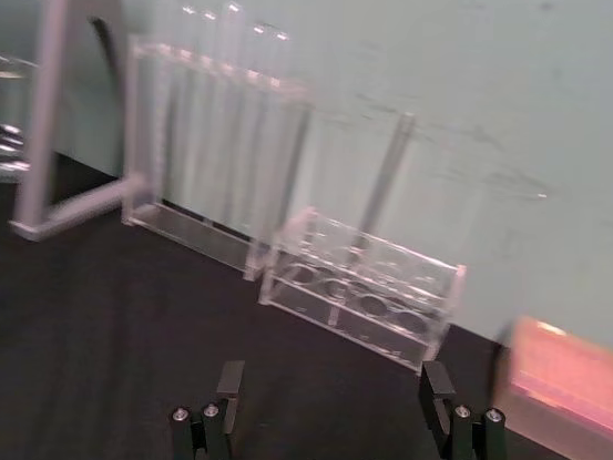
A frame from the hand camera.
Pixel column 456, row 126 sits 36.6cm from the camera.
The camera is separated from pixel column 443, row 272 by 41.4cm.
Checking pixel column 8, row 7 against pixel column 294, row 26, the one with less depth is pixel column 294, row 26.
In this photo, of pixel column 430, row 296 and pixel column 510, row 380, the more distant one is pixel column 430, row 296.
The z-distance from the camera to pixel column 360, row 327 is 39.0cm.
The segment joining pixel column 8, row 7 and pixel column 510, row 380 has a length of 67.9cm.
